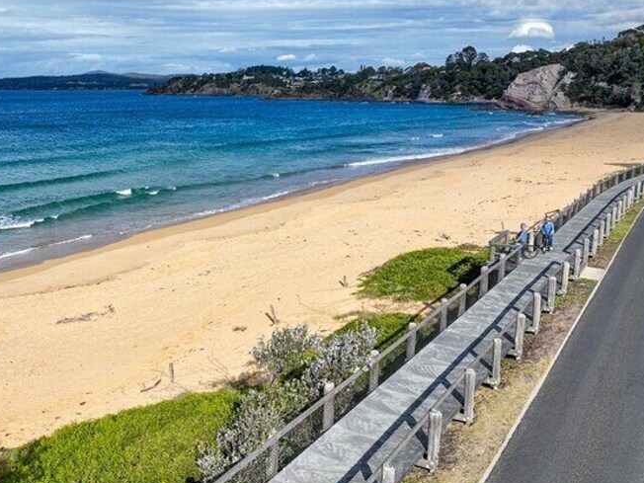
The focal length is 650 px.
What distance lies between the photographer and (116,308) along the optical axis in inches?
910

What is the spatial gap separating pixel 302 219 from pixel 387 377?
24.1 meters

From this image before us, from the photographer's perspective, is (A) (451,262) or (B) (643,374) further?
(A) (451,262)

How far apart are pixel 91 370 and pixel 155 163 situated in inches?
1791

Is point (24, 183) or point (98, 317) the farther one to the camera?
point (24, 183)

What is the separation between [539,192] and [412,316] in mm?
25360

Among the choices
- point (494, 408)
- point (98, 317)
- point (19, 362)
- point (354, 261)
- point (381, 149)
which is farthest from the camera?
point (381, 149)

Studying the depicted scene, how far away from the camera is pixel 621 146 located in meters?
68.9

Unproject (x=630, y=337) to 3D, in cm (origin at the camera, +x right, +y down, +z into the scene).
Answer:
(727, 226, 1547)

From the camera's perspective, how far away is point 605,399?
12.5 metres

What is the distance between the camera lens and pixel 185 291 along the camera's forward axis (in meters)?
24.7

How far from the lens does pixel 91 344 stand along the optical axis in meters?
19.9

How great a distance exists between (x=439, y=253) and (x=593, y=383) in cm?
1271

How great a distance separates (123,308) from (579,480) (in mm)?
17169

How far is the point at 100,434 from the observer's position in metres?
13.5

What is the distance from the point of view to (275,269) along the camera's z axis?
26.7m

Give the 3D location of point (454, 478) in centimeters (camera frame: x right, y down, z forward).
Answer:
(204, 364, 997)

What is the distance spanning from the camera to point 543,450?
1069 cm

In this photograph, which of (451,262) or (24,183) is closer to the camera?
(451,262)

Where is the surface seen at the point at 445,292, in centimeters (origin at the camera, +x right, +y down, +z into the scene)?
(403, 167, 2128)

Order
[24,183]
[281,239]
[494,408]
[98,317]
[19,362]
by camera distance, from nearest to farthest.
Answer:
[494,408] < [19,362] < [98,317] < [281,239] < [24,183]

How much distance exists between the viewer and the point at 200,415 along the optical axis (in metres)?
14.1

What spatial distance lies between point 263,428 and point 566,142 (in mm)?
71820
